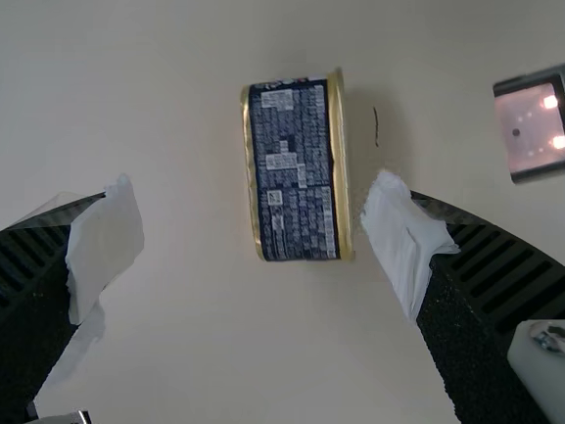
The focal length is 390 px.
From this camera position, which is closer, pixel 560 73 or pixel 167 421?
pixel 560 73

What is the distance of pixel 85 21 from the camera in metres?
0.241

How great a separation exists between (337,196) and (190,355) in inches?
6.32

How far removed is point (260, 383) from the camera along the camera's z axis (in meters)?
0.262

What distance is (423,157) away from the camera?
23.1 centimetres

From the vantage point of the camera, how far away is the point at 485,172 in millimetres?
229

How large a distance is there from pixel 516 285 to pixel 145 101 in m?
0.232

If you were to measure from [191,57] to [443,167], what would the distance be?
16.9 centimetres

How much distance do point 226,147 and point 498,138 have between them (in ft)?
0.537

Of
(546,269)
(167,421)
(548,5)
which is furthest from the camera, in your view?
(167,421)

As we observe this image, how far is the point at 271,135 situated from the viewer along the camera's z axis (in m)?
0.188

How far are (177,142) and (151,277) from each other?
0.306ft

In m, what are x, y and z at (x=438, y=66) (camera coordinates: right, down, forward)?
(0.091, -0.086, 0.223)

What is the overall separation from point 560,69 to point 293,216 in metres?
0.176

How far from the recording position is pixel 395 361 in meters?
0.250

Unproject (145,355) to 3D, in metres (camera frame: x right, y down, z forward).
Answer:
(-0.096, 0.101, 0.269)

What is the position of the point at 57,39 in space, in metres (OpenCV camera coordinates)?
(-0.148, -0.113, 0.245)

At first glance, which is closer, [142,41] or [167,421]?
[142,41]

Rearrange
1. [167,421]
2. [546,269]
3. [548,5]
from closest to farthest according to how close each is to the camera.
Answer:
[546,269] < [548,5] < [167,421]

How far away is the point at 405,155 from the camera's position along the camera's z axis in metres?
0.232

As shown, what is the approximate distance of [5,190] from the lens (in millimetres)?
264

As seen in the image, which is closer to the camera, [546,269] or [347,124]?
[546,269]

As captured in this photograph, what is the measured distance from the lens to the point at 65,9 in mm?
241
